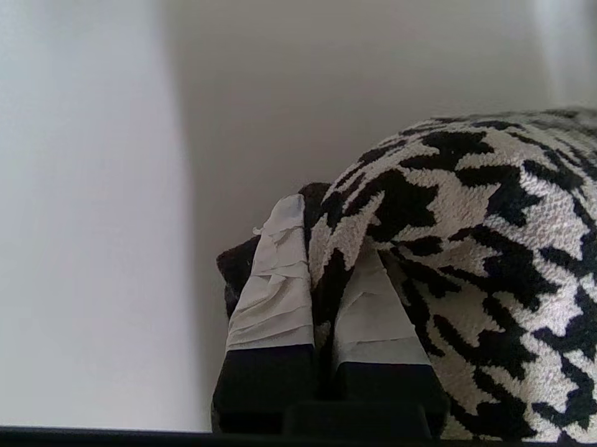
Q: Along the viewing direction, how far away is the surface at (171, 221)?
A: 21.7 centimeters
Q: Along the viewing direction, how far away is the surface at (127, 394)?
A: 20.1 centimeters
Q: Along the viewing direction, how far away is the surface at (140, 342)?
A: 20.6 centimeters
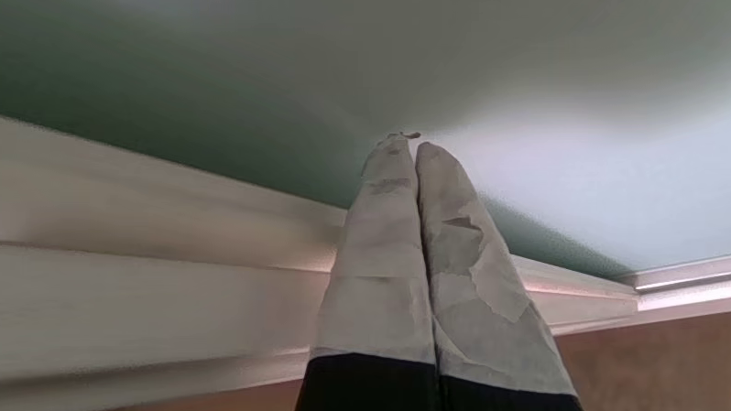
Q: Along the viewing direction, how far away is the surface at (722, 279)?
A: 60.8 centimeters
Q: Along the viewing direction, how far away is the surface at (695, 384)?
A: 66.7 centimeters
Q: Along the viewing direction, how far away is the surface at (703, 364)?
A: 66.7 centimeters
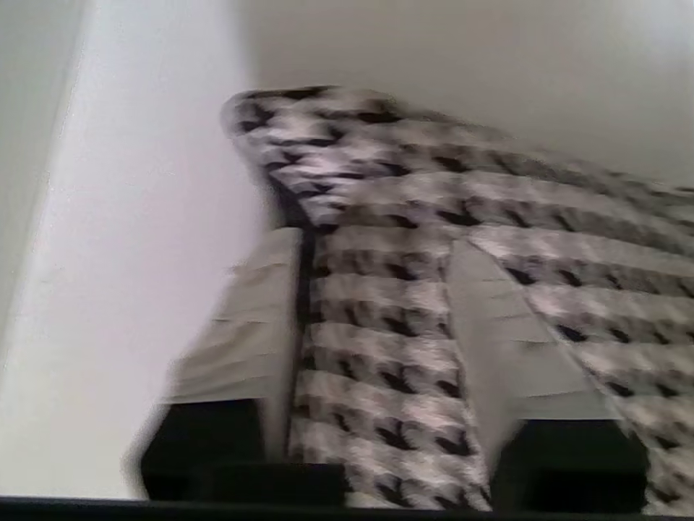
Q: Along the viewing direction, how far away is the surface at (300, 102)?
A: 21.7 centimeters
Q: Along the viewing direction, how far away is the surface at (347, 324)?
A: 21.3 centimeters
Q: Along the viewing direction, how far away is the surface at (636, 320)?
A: 22.4 centimeters
